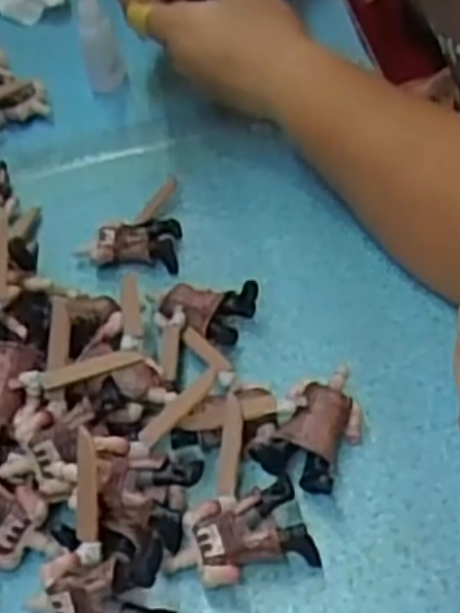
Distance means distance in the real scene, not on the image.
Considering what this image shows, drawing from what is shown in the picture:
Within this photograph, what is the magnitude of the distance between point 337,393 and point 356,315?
0.072m

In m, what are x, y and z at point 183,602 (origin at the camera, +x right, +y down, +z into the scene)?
(-0.019, 0.118, 0.360)

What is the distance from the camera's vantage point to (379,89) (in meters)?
0.474

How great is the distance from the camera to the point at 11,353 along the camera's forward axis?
399 millimetres

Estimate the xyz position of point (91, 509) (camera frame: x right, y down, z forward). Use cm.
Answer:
(-5.6, 8.1, 36.2)

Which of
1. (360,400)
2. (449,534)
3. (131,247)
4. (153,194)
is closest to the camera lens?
(449,534)

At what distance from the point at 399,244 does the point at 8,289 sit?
0.199 meters

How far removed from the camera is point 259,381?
17.16 inches

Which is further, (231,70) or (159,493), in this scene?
(231,70)

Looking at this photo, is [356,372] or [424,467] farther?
[356,372]

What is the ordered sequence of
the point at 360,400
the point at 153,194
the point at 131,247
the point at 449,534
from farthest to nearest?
the point at 153,194 > the point at 131,247 > the point at 360,400 > the point at 449,534

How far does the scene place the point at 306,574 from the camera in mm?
361

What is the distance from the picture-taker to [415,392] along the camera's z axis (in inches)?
16.45

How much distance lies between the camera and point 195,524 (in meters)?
0.365

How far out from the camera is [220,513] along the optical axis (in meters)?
0.372

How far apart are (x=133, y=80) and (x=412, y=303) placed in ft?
0.997

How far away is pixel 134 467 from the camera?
1.209 ft

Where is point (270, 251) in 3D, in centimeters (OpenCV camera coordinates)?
(2.3, -3.0, 50.1)

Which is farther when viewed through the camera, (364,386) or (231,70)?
(231,70)

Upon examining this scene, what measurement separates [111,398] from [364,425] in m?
0.114

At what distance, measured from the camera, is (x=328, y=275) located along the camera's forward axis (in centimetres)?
48.4

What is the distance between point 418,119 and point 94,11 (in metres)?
0.263

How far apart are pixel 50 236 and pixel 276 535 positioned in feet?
0.858
